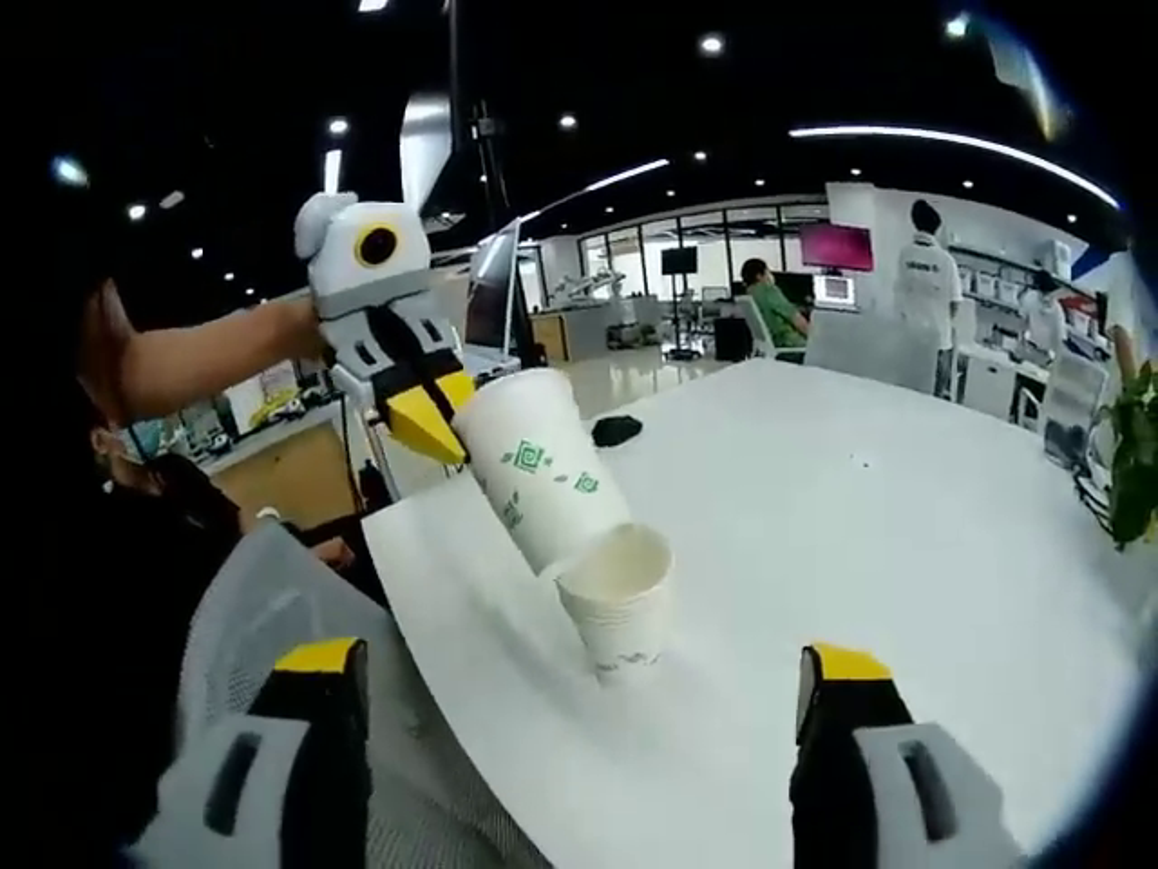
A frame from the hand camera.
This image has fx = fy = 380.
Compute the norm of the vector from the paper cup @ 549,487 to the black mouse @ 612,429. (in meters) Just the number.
0.493

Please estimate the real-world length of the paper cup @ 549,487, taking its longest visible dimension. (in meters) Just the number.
0.085

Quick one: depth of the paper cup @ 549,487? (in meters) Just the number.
0.166

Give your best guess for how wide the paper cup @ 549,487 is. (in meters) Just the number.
0.056

